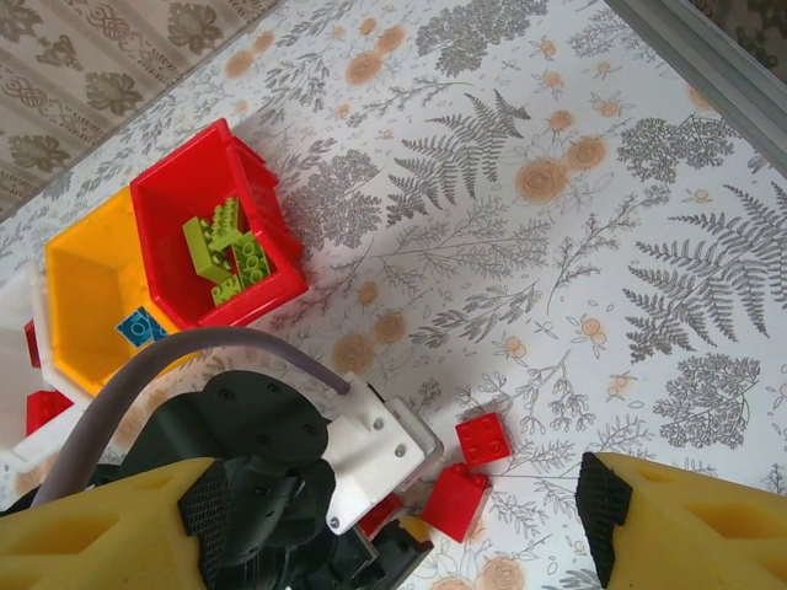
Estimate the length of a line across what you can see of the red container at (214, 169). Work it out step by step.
Real size ≈ 13.1 cm
Edge pixels: (143, 255), (278, 204)
Size in the image = √((278 − 143)² + (255 − 204)²) = 144 px
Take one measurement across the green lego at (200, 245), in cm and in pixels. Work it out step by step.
Real size ≈ 7.1 cm
Edge pixels: (188, 221), (220, 282)
Size in the image = √((220 − 188)² + (282 − 221)²) = 69 px
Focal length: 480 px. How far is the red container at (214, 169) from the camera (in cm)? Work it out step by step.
Distance = focal length × real size ÷ size in the image = 480 × 13.1 ÷ 144 = 43.7 cm
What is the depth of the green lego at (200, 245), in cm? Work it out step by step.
Distance = focal length × real size ÷ size in the image = 480 × 7.1 ÷ 69 = 49.4 cm
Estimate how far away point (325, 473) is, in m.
0.207
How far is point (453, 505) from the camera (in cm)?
32.2
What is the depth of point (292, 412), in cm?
20.6
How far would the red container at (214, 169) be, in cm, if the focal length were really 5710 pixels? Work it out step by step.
Distance = focal length × real size ÷ size in the image = 5710 × 13.1 ÷ 144 = 519.5 cm
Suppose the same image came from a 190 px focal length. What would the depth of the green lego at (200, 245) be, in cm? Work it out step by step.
Distance = focal length × real size ÷ size in the image = 190 × 7.1 ÷ 69 = 19.6 cm
